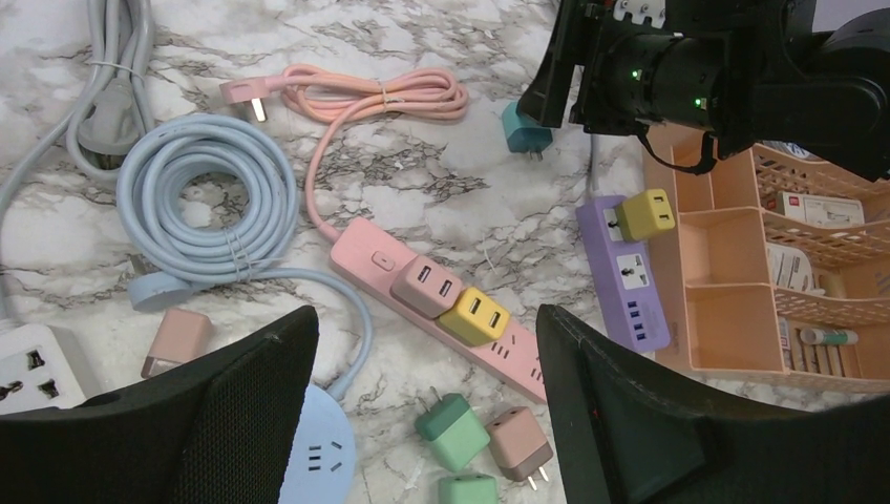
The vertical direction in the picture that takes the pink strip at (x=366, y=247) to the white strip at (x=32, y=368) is down.
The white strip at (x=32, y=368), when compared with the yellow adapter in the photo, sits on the left.
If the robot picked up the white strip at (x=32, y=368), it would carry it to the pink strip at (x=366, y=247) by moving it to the right in the frame.
